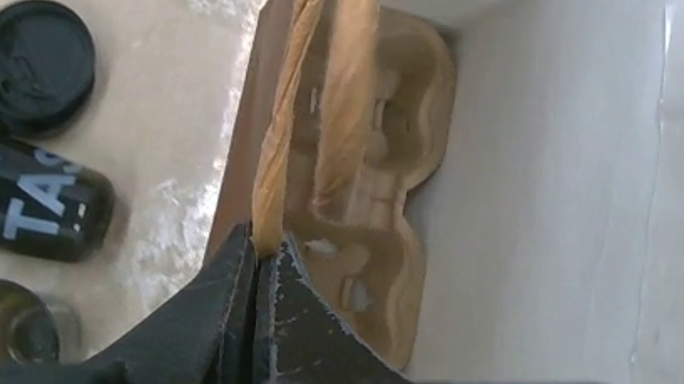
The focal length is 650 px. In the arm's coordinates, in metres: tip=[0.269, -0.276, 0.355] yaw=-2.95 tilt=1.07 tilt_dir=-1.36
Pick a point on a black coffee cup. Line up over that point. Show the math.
Black coffee cup: pixel (12, 196)
Going straight down, the gripper lands at: (293, 267)
Gap right in the picture ≈ -0.178 m
Gap up in the picture ≈ 0.042 m
Picture right, in the arm's axes = (cos(yaw), sin(yaw)) = (cos(-2.95), sin(-2.95)) = (-0.982, -0.190)
Picture up, in the arm's axes = (-sin(yaw), cos(yaw)) = (0.190, -0.982)
Move = gap right · picture right + gap up · picture up = -0.178 · (-0.982, -0.190) + 0.042 · (0.190, -0.982) = (0.183, -0.007) m
Goal = tip + move = (0.269, -0.276) + (0.183, -0.007) = (0.452, -0.283) m
Distance to move = √(0.183² + (-0.007)²) = 0.183 m
Lined up already (within 0.02 m)? 0.183 ≥ 0.02, so no
